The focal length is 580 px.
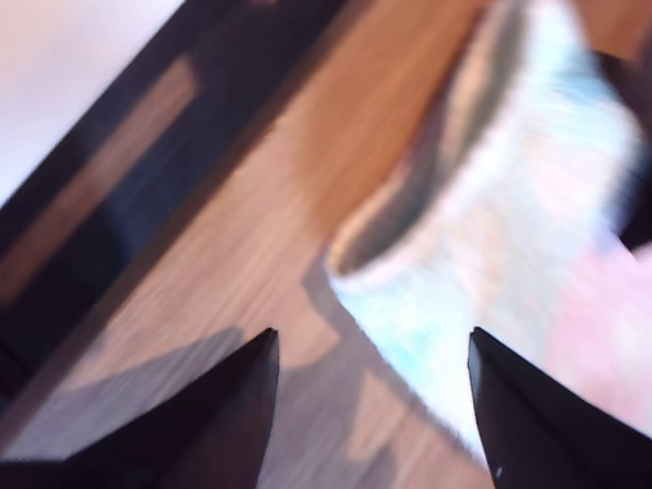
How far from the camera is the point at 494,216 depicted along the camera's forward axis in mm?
183

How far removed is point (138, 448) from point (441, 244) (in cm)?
11.4

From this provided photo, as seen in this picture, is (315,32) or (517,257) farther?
(517,257)

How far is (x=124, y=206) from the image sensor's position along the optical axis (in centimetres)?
14.3

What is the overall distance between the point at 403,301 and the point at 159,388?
71 millimetres

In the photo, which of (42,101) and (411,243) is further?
(411,243)

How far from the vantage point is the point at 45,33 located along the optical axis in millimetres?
126

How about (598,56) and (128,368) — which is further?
(598,56)

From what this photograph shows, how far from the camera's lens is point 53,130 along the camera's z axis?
13.1 centimetres

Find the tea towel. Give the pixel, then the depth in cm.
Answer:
[510,210], 18.5 cm

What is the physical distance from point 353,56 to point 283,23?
21 millimetres

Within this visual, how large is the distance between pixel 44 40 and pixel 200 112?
37mm

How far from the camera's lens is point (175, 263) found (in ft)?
0.47

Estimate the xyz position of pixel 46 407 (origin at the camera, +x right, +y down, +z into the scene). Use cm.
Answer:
(-6.3, 3.7, 13.7)

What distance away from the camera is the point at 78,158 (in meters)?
0.14

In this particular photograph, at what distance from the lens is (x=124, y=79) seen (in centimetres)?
13.7

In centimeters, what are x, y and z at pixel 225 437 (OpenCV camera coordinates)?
(-1.6, 3.1, 9.7)

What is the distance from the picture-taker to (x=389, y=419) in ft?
0.62
